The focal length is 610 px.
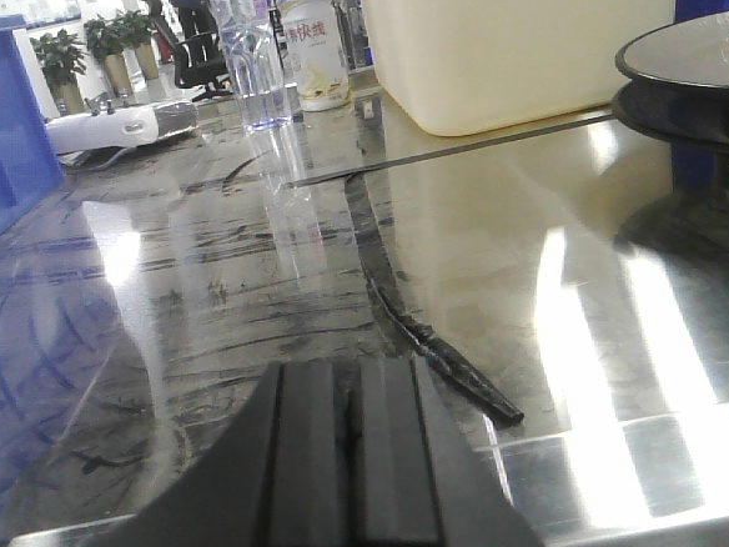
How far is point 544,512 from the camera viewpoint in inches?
7.23

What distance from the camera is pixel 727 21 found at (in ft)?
1.31

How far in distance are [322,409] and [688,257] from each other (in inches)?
10.00

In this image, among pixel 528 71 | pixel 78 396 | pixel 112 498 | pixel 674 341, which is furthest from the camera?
pixel 528 71

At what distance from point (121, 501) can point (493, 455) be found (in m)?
0.13

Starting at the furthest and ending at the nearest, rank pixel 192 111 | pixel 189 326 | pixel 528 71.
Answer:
pixel 192 111, pixel 528 71, pixel 189 326

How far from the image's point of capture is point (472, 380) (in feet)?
0.78

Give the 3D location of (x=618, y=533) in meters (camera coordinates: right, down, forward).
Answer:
(0.069, 0.070, 0.173)

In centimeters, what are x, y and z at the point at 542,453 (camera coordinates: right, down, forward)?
(5.7, 5.8, 20.3)

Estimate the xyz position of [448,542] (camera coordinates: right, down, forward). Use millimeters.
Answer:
(9, 30, 70)

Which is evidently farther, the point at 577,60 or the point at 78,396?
the point at 577,60

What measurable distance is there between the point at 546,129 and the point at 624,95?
0.15 meters

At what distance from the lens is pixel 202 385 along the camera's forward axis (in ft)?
0.89

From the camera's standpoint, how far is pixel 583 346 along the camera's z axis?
0.25 metres

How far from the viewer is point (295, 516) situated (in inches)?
3.01

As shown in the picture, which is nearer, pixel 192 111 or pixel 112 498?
pixel 112 498

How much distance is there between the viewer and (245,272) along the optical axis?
0.37m

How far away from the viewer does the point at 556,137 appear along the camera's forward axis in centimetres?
48.0

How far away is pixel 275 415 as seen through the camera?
0.09 metres

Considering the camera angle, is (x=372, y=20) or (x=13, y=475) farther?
(x=372, y=20)

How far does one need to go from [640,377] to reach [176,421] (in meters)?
0.18

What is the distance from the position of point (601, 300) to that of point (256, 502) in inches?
9.14

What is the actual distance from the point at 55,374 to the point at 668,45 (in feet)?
1.30
